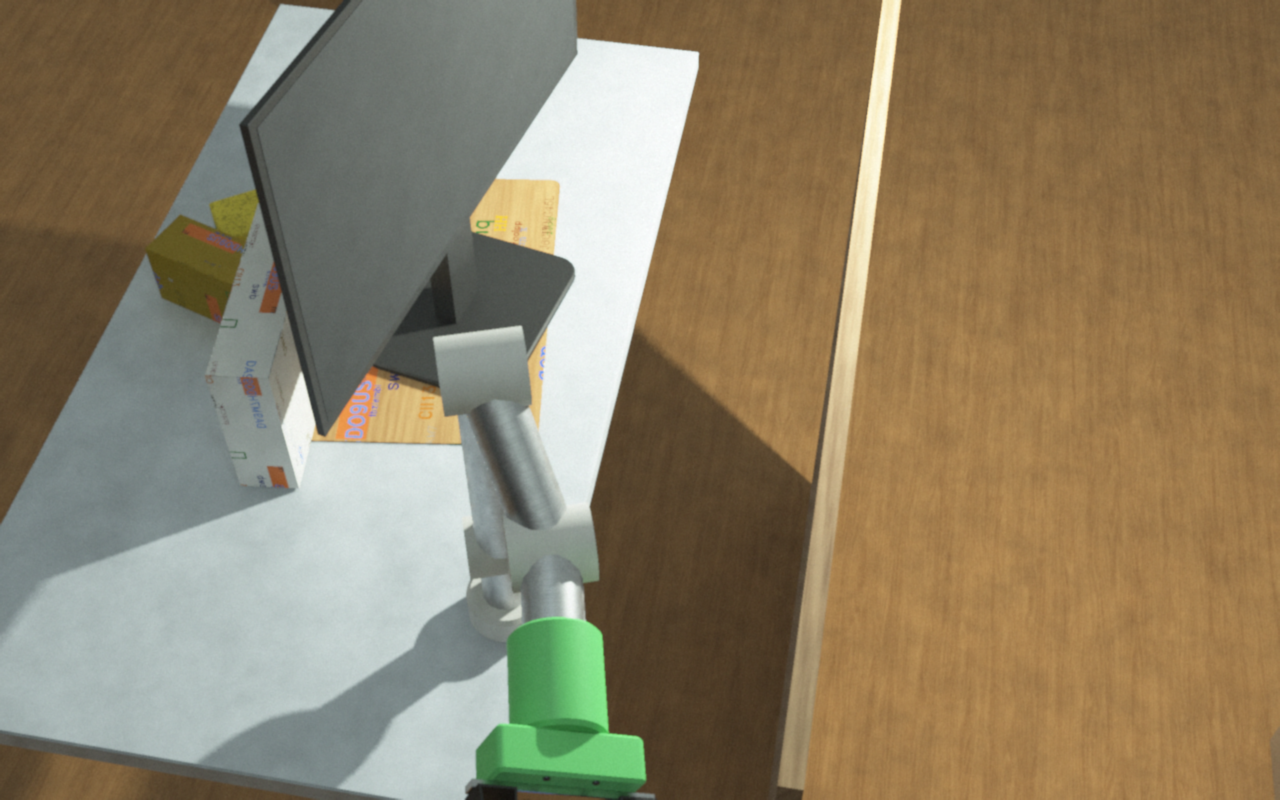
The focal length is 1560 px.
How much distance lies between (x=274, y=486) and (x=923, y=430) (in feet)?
4.922

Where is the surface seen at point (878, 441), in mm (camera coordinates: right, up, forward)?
(423, -74, 2765)

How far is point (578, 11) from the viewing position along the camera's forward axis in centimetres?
355.2

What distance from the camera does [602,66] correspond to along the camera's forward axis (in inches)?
78.22

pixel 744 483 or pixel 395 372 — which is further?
pixel 744 483

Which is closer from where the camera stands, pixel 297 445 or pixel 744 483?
pixel 297 445

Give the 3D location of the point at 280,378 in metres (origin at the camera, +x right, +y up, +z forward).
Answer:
(-0.339, 0.020, 1.470)

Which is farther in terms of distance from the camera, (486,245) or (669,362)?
(669,362)

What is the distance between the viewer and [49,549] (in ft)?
4.973

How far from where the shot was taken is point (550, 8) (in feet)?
5.432

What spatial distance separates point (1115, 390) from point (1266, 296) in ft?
1.344

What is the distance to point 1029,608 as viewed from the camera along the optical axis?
2.546 metres

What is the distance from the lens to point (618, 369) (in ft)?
5.465

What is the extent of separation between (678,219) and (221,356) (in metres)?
1.769

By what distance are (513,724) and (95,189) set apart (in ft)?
8.169

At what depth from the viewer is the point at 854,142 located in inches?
128.73

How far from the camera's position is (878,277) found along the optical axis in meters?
3.021
